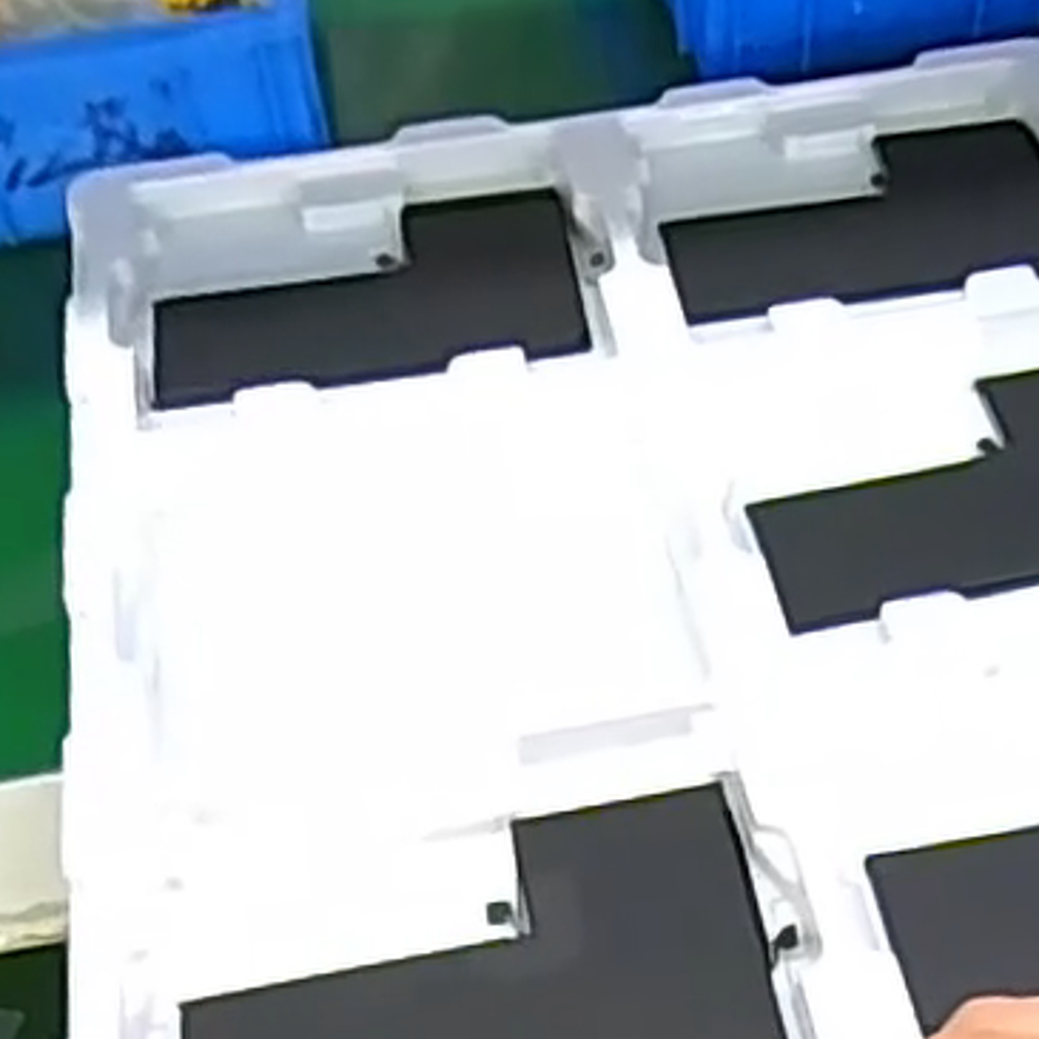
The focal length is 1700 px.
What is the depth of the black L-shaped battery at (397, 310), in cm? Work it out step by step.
Opposite edges: (150, 327), (577, 269)
Real size ≈ 11.1 cm
Apparent size = √((577 - 150)² + (327 - 269)²) = 431 px
Distance = focal length × real size / apparent size = 1700 × 11.1 / 431 = 43.8 cm
